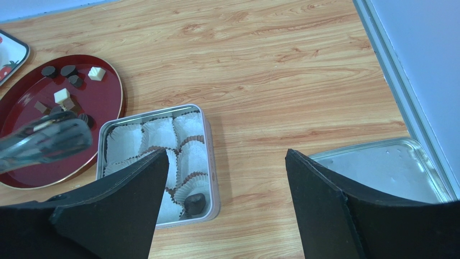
After mirroring the image top-to-bottom, on which side of the gripper, left or right, would the paper cup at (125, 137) sit?
left

If the camera pans right, does the paper cup leave the frame earlier or later than whatever is at the centre right now?
earlier

